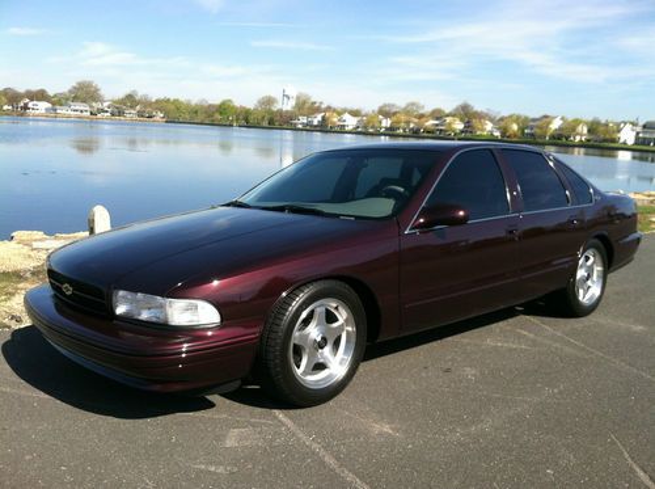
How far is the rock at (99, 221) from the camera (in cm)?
705.1
